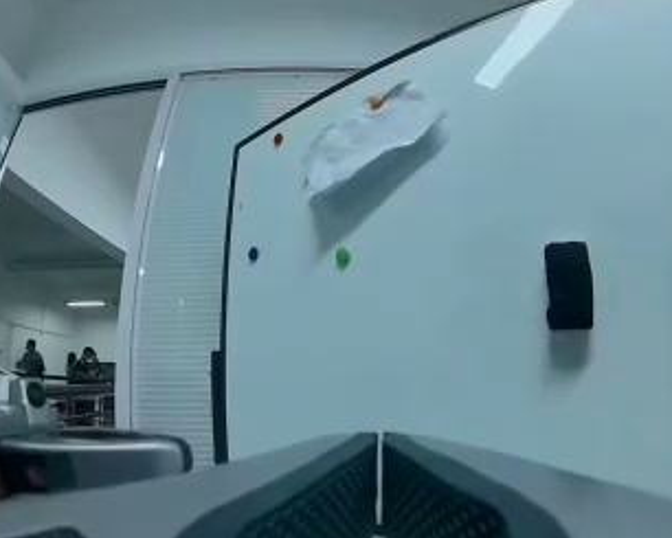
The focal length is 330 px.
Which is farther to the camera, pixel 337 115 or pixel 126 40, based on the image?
pixel 126 40

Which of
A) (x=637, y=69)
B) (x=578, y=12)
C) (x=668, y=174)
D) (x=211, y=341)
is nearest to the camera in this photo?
(x=668, y=174)

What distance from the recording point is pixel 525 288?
401mm

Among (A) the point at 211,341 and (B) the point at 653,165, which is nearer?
(B) the point at 653,165

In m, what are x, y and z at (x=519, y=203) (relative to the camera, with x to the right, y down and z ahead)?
(0.263, -0.097, 0.430)

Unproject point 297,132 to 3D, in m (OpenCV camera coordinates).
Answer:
(-0.097, -0.328, 0.774)

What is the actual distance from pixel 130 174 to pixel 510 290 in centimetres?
254.1

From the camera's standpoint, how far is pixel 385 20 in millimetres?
1604

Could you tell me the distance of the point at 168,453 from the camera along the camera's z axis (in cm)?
16.6

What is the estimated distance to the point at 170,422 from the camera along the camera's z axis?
95.2 cm

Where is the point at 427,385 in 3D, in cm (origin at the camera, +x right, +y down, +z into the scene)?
(13.1, 17.2, 45.8)

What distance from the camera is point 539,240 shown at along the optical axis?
0.403 metres

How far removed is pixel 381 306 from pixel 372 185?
225 mm

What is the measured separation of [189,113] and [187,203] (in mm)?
461

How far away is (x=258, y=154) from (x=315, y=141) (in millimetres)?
224

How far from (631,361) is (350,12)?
6.757 feet

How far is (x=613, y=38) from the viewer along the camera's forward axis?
369mm

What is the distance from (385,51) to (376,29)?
0.196 m

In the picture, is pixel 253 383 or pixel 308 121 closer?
pixel 253 383

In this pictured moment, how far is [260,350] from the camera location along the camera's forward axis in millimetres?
687

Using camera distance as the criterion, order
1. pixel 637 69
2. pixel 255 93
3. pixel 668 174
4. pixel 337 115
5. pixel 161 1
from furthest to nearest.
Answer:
pixel 161 1 → pixel 255 93 → pixel 337 115 → pixel 637 69 → pixel 668 174

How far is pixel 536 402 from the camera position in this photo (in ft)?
1.185

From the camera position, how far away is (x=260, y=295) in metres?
0.722
